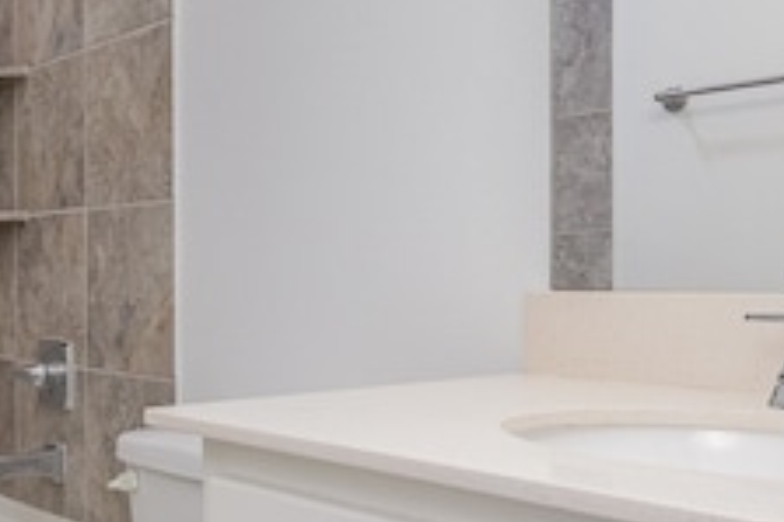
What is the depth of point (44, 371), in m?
2.124
